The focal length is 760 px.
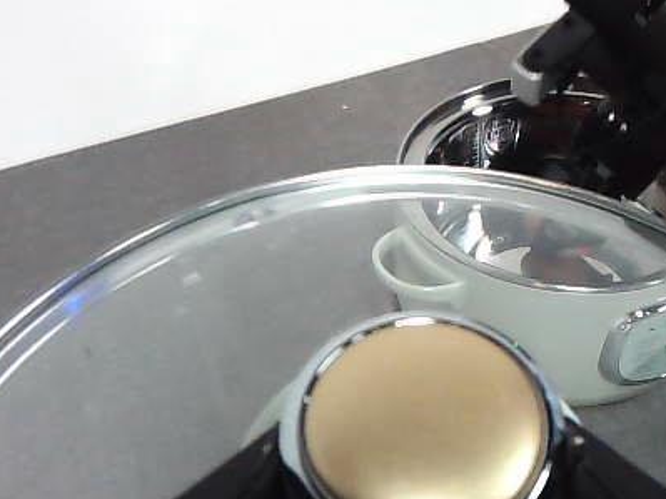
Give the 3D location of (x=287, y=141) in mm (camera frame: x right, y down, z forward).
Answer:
(-46, -113, 810)

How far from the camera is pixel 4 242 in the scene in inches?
28.81

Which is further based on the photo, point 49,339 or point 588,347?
point 588,347

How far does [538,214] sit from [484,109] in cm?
37.7

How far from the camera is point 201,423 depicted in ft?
1.71

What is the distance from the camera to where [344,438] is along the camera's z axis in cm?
10.7

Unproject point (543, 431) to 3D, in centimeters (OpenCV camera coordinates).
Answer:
(3.0, 2.6, 10.4)

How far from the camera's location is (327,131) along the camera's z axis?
817 millimetres

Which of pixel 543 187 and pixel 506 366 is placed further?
pixel 543 187

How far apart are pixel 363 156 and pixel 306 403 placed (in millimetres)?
676

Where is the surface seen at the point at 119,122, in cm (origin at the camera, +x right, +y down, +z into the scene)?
(-21.9, -13.1, 83.1)

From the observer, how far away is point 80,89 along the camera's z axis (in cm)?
79.3

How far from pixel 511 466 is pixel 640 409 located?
470 mm

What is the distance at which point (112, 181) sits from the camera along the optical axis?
0.79 m

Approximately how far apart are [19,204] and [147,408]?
1.154ft

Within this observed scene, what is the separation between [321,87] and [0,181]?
1.129 feet

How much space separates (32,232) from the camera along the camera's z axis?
2.428 ft

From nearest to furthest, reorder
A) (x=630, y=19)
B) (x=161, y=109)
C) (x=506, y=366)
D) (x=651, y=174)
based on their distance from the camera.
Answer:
(x=506, y=366), (x=630, y=19), (x=651, y=174), (x=161, y=109)

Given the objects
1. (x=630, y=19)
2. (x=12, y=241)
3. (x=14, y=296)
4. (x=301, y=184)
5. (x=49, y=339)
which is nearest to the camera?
(x=49, y=339)

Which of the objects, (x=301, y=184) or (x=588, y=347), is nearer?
(x=301, y=184)

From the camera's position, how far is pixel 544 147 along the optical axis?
0.57 metres

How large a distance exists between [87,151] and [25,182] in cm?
6.9

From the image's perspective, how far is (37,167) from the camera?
32.12 inches
